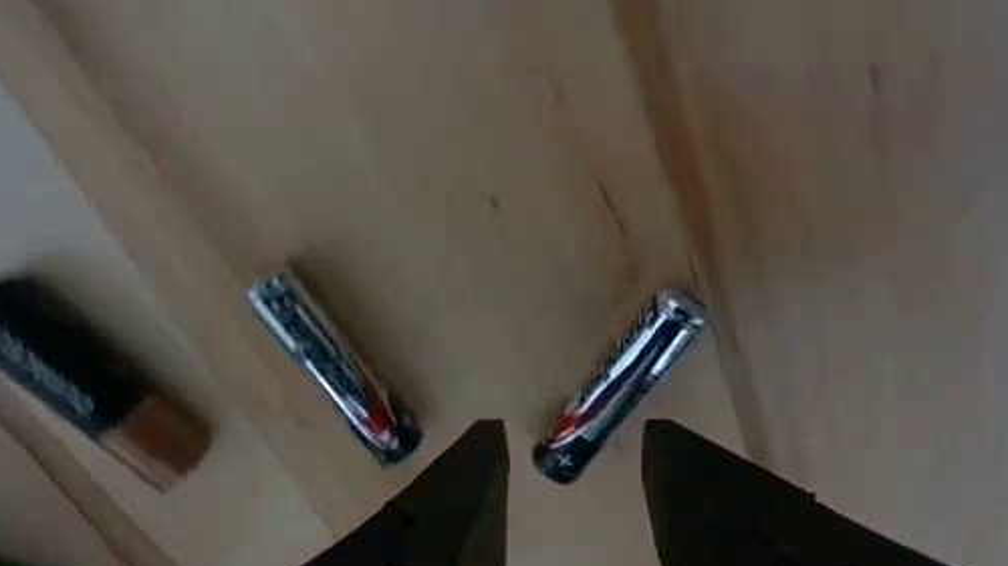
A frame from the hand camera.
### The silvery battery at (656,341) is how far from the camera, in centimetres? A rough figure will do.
Approximately 11 cm.

